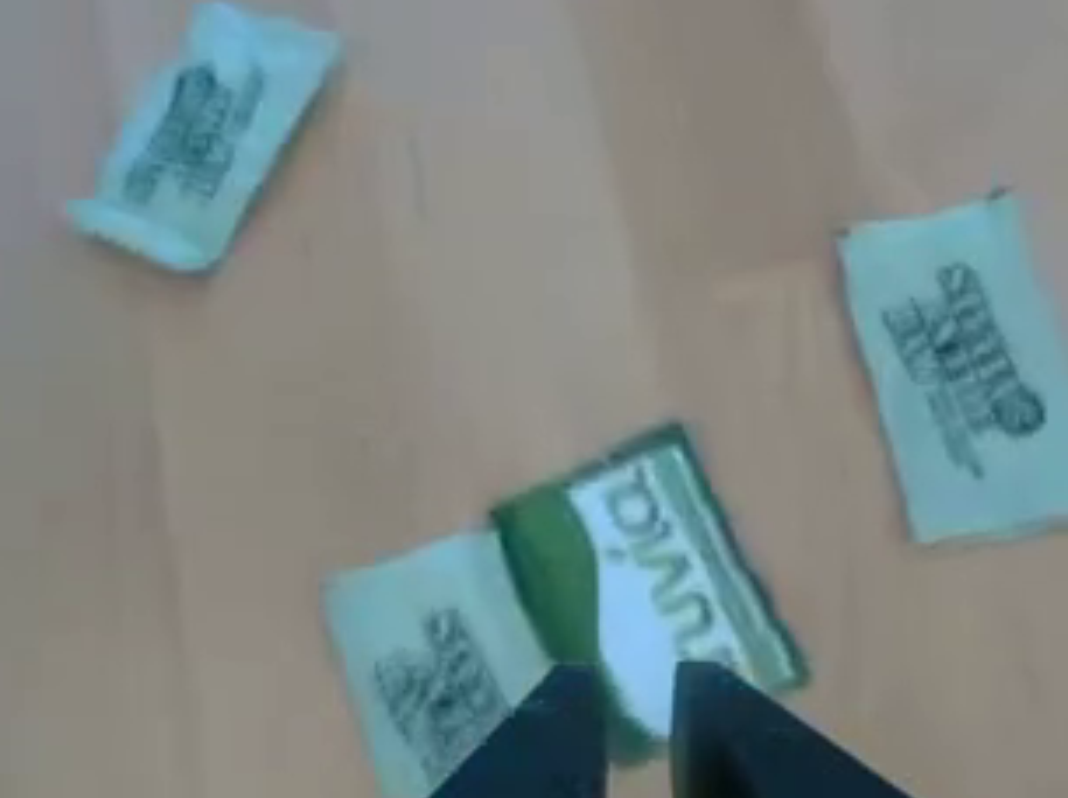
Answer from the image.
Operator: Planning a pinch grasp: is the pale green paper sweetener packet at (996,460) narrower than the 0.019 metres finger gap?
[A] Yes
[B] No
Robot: B
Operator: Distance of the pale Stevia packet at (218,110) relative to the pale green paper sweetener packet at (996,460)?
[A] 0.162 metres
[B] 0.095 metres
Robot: A
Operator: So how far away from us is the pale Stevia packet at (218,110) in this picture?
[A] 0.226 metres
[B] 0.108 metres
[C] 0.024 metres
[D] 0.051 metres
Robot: A
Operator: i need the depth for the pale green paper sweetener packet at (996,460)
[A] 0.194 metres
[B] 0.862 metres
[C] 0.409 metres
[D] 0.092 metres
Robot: A
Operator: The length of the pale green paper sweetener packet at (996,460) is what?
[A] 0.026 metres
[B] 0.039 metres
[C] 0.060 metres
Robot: C
